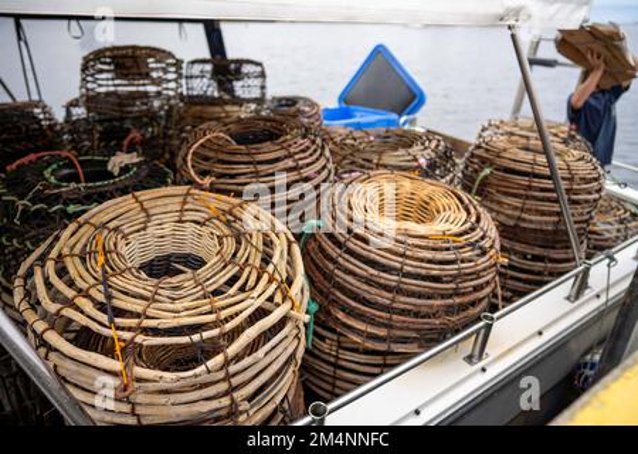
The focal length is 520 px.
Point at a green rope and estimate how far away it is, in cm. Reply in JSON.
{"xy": [311, 321], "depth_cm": 173.1}
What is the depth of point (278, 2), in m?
1.425
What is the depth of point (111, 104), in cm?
277.2
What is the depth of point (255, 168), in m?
1.910
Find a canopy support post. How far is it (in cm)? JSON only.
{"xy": [547, 149], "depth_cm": 195.8}
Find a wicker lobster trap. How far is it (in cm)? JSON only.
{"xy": [170, 309], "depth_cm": 132.8}
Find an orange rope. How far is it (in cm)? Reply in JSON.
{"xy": [48, 153], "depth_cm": 201.0}
